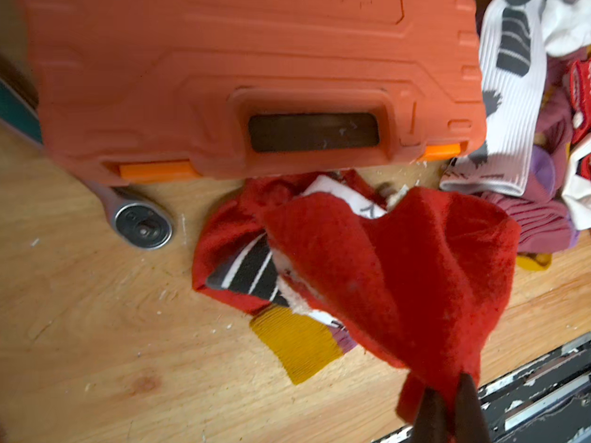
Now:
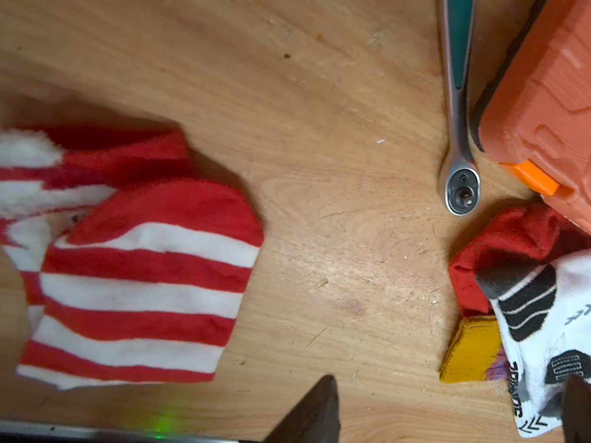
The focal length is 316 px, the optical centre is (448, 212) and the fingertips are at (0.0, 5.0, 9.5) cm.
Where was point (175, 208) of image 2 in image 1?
out of view
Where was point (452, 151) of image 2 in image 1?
[109, 202]
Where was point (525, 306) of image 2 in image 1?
[258, 275]
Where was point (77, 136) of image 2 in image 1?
out of view
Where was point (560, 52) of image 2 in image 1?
[42, 66]
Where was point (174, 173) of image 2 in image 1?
out of view
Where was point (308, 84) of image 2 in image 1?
out of view
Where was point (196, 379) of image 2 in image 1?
out of view
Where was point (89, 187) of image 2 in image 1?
out of view
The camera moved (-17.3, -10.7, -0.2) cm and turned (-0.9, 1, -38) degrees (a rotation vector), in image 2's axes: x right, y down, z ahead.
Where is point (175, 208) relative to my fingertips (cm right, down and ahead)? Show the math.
Same point in image 1: out of view, so can't triangulate
Depth by eye ≈ 16.0 cm
Right of the camera = (x - centre x) · depth / focal length = (175 - 448) · 16.0 / 316 = -13.8 cm
Down from the camera = (y - centre y) · depth / focal length = (208 - 212) · 16.0 / 316 = -0.2 cm
From the fingertips = (right, down, depth) - fingertips = (-13.8, -0.2, 16.0) - (0.0, 5.0, 9.5) = (-13.8, -5.2, 6.5) cm
Between the fingers? no
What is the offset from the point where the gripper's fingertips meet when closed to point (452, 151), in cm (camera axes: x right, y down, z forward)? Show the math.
Same point in image 1: (109, 202)
Lens distortion: small
Without the rotation = (109, 202) rotated by (0.9, -1, 38) degrees = (177, -16)
Shift in x = 177 - 452 = -275 px
Pixels from centre = 177 - 448 = -271 px
Depth = (focal length · move right - pixels from centre · move ahead) / shift = (316 · (-17.3) - (-271) · (-0.2)) / (-275) = (-5466.8 - 54.2) / (-275) = -5521 / (-275) = 20.1 cm
Right of the camera ≈ 0.3 cm
Down from the camera ≈ -3.6 cm
From the fingertips = (right, down, depth) - fingertips = (0.3, -3.6, 20.1) - (0.0, 5.0, 9.5) = (0.3, -8.6, 10.6) cm
Between the fingers? no
